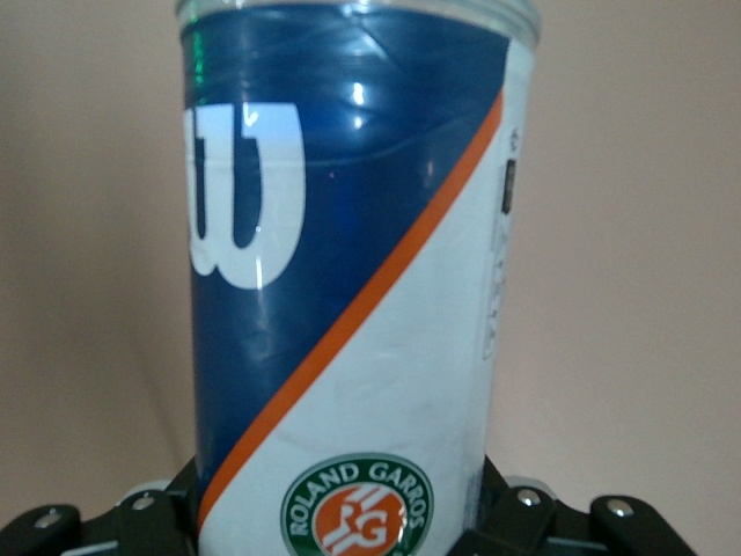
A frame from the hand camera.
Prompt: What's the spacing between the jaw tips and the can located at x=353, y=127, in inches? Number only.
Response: 4.8

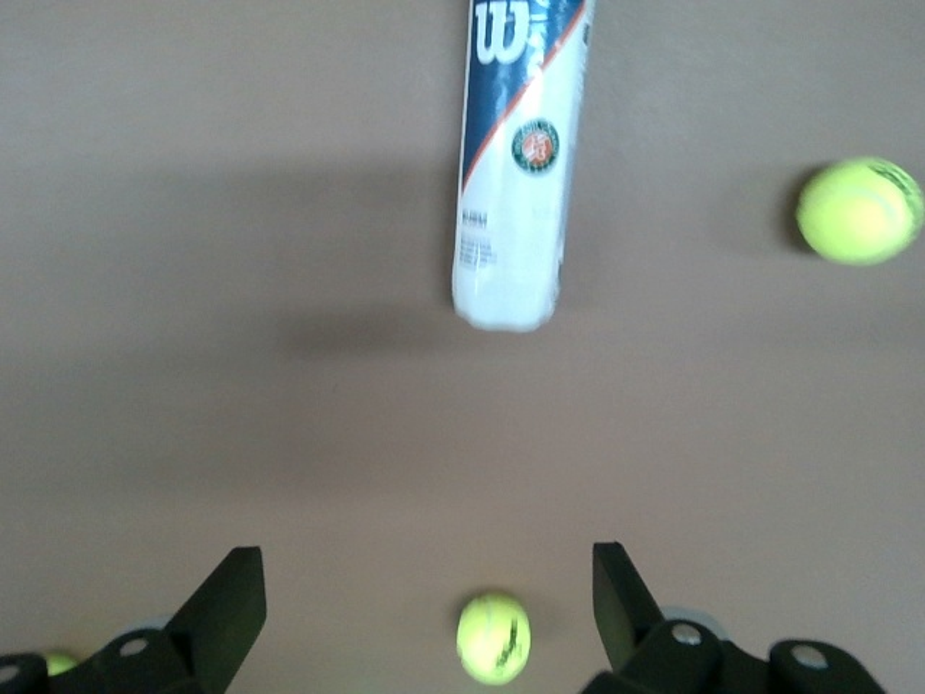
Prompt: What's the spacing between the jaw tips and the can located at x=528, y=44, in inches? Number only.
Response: 10.8

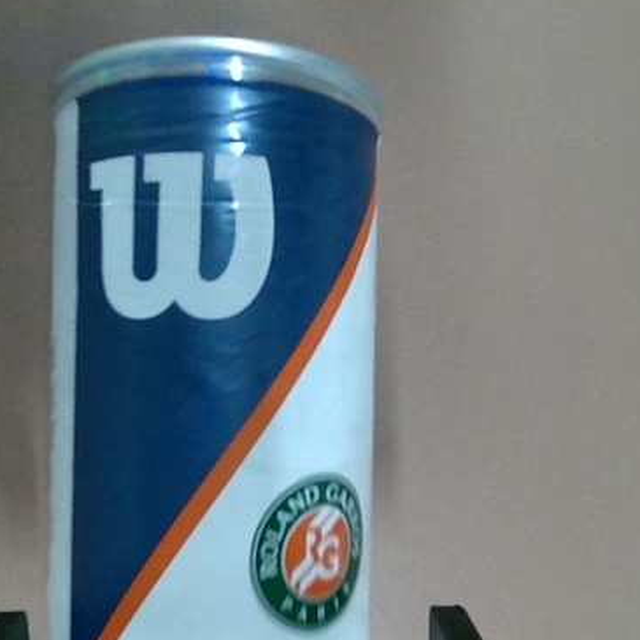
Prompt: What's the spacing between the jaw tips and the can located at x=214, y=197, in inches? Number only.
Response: 4.0

